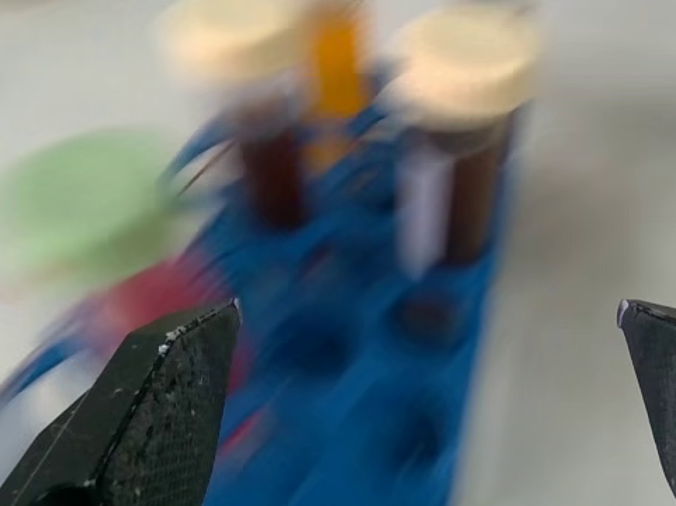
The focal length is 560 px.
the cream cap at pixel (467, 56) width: 1.5 inches
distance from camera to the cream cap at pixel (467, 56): 5.8 inches
